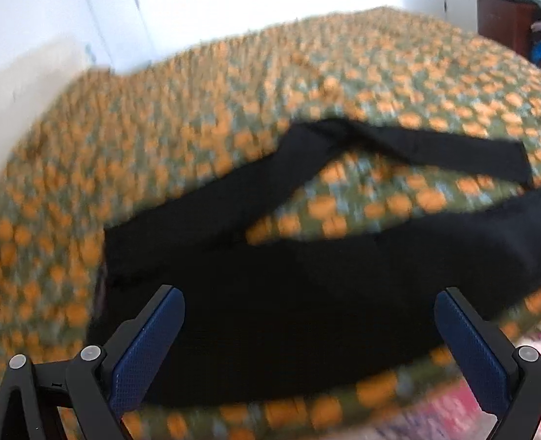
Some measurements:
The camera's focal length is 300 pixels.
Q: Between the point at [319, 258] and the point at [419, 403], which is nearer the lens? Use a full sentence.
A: Of the point at [419, 403] and the point at [319, 258], nearest the camera position is the point at [419, 403].
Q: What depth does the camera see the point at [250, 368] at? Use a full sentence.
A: The range from the camera to the point at [250, 368] is 31.2 cm.
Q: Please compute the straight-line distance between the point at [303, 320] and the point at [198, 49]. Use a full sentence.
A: From the point at [303, 320] to the point at [198, 49] it is 157.7 cm.
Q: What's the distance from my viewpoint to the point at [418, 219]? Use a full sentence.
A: Seen from the camera, the point at [418, 219] lies at a depth of 35.7 cm.
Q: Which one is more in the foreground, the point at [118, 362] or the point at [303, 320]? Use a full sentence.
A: When the point at [118, 362] and the point at [303, 320] are compared by distance to the camera, the closer is the point at [118, 362].
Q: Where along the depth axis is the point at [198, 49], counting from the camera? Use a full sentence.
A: The point at [198, 49] lies at roughly 143.0 cm from the camera.
